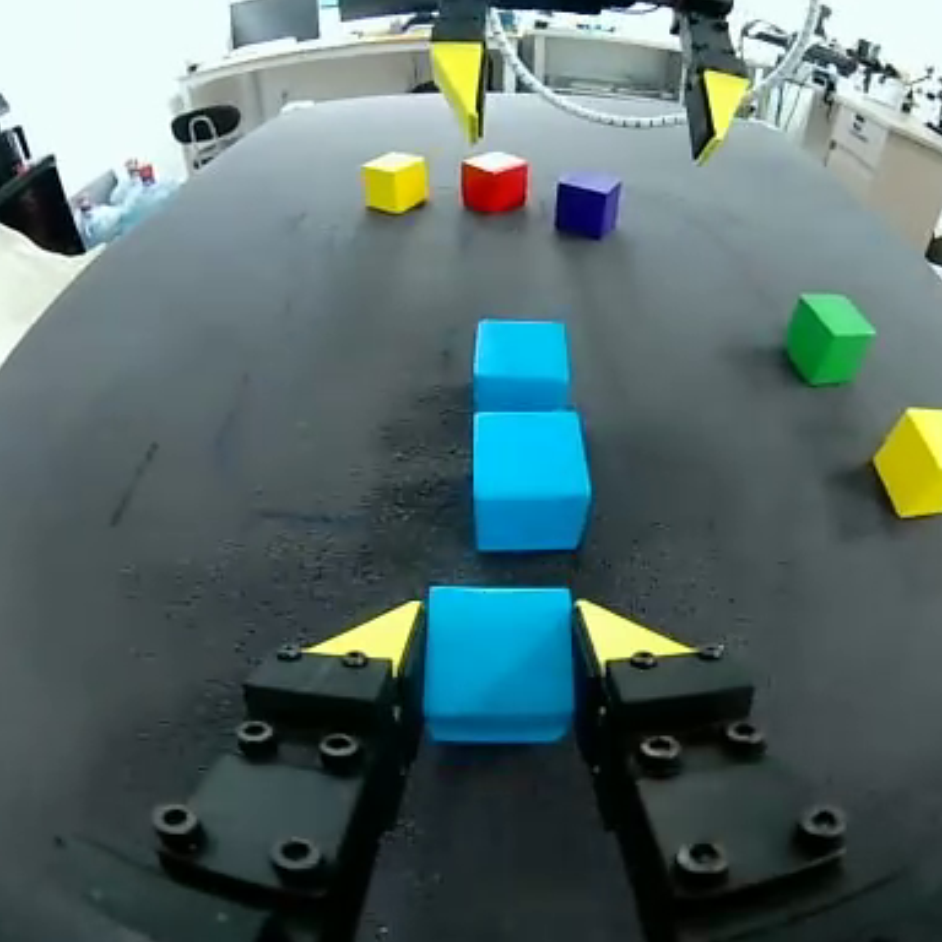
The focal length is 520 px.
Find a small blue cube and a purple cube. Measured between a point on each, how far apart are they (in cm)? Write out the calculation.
Small blue cube: at (518, 354), depth ≈ 17.1 cm
Purple cube: at (589, 195), depth ≈ 27.3 cm
Difference across the image ≈ 11.4 cm
Depth difference = 27.3 - 17.1 = 10.2 cm
Distance = sqrt(difference across the image^2 + depth difference^2) = sqrt(11.4^2 + 10.2^2) = 15.3 cm
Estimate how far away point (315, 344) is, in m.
0.22
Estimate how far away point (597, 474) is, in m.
0.17
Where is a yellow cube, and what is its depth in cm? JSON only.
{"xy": [393, 180], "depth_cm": 29.6}
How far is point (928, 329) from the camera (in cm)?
24.6
